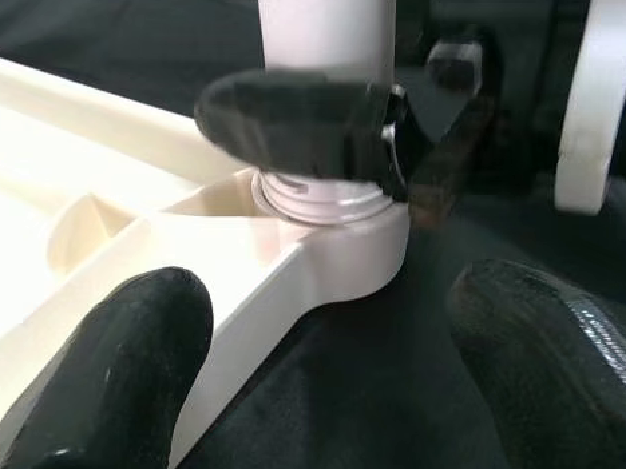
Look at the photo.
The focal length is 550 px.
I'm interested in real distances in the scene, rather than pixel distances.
Input: Checking: how far is the point at (557, 376) from the point at (92, 378)?
Output: Approx. 5.7 centimetres
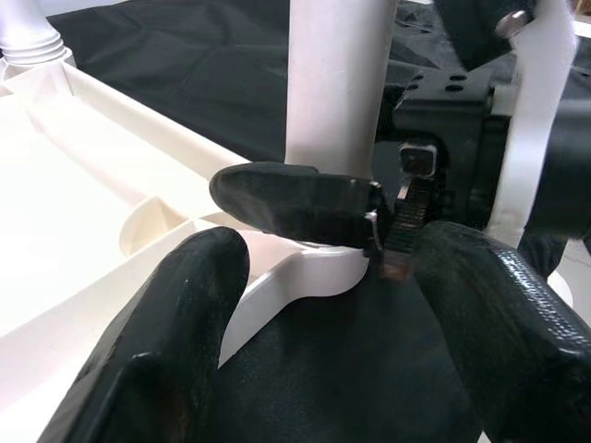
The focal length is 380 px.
Input: Checking: how far is the point at (476, 285) from the point at (81, 244)?
Output: Approx. 17.7 centimetres
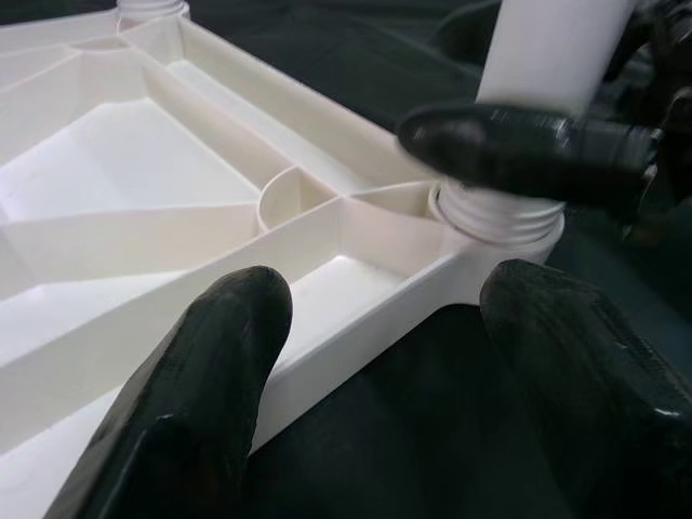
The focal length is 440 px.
Input: Checking: how far is the point at (43, 176) from the point at (422, 296)?
Output: Approx. 18.9 centimetres
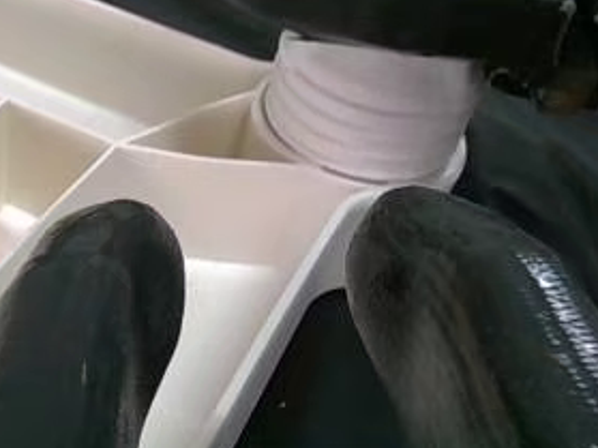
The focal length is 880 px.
Input: Checking: how far is the point at (530, 172) from the point at (564, 301)?
Output: Approx. 19.7 centimetres
